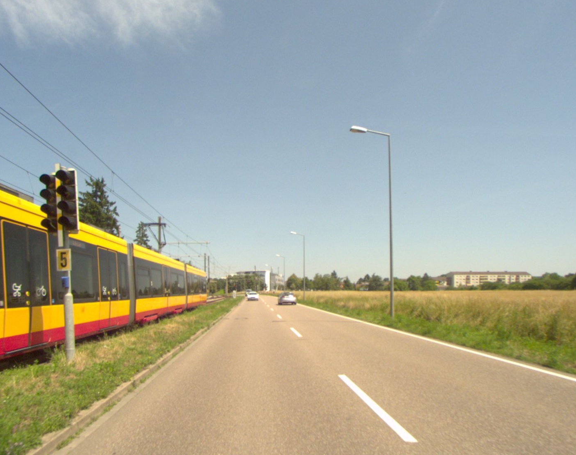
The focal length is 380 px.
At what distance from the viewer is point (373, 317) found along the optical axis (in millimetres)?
19743

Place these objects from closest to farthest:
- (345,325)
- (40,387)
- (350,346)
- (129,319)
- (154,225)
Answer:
(40,387), (350,346), (129,319), (345,325), (154,225)

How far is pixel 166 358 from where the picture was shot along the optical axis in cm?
830

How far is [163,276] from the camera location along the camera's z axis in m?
17.6

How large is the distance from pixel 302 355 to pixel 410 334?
552 cm

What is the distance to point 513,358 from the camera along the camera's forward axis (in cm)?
833

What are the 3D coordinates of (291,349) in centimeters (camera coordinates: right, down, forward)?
(5, 342, 1012)

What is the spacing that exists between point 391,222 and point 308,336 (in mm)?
6992

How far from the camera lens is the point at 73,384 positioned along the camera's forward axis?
5.24 m

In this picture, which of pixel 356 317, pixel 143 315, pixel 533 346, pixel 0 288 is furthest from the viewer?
pixel 356 317

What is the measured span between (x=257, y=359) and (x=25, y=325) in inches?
197

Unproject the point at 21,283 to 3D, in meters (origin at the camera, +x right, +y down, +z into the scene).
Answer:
(-5.14, 1.05, 6.66)

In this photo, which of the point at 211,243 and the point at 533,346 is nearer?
the point at 533,346

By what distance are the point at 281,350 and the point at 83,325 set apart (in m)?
5.27

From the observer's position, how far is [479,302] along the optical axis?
14762 millimetres

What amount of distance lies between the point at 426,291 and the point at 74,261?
1936 inches

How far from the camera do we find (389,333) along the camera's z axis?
13.5 m

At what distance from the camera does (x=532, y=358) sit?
316 inches

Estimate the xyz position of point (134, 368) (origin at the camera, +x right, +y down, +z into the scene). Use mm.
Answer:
(-3044, 2737, 6760)

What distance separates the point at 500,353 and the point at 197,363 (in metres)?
7.06

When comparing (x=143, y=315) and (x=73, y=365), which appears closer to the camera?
(x=73, y=365)

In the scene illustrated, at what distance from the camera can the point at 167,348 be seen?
9.16 m

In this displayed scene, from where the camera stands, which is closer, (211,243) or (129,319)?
(129,319)
